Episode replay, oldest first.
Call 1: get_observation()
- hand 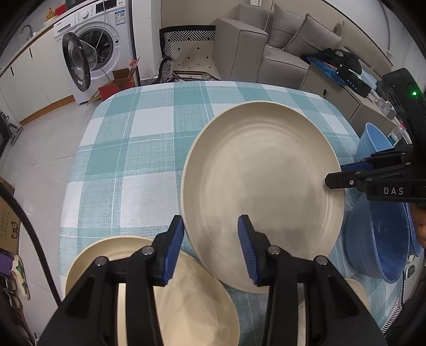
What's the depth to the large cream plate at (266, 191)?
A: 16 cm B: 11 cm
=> A
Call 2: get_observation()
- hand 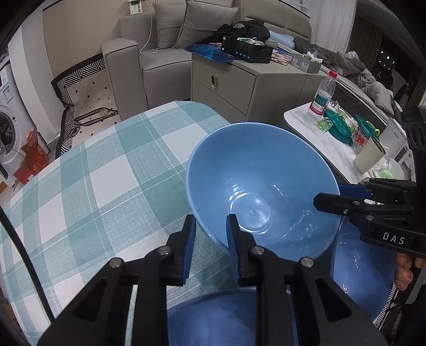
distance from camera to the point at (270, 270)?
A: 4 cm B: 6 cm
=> B
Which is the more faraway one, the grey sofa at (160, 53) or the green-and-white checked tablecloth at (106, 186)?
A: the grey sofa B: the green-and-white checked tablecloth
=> A
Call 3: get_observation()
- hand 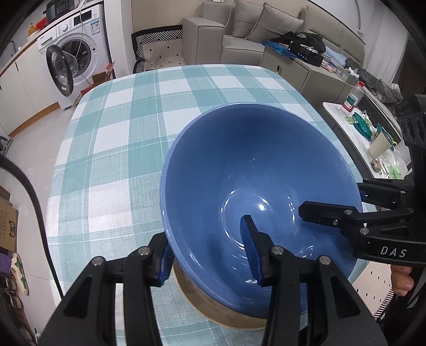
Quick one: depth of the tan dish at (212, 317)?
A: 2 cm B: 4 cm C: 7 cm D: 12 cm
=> D
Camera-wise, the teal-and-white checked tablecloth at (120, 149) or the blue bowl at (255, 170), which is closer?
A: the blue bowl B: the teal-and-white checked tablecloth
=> A
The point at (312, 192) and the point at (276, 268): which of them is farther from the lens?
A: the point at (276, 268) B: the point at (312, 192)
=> B
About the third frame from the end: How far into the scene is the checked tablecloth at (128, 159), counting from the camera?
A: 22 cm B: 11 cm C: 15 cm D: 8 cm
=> A
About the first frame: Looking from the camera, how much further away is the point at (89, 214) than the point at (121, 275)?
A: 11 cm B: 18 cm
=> A
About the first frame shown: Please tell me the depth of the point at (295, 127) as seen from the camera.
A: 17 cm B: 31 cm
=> A
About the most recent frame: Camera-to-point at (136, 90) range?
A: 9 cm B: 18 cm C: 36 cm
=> C
